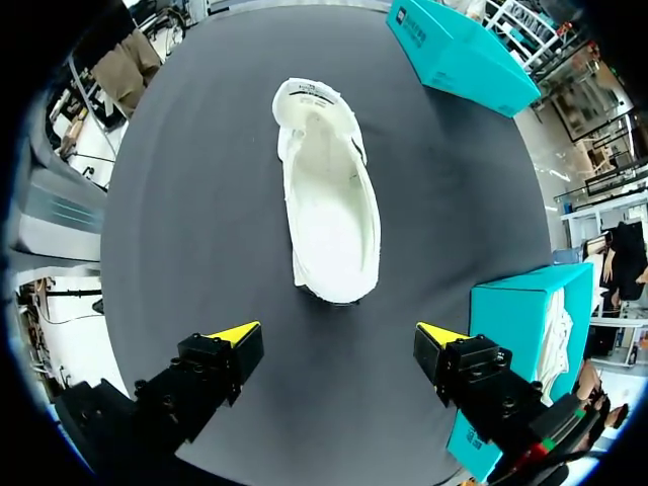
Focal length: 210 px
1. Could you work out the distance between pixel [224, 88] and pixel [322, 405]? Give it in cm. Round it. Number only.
54
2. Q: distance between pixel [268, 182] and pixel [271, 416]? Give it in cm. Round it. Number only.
33
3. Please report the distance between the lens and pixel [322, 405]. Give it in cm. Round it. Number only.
24
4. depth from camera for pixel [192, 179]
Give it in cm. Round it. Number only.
24
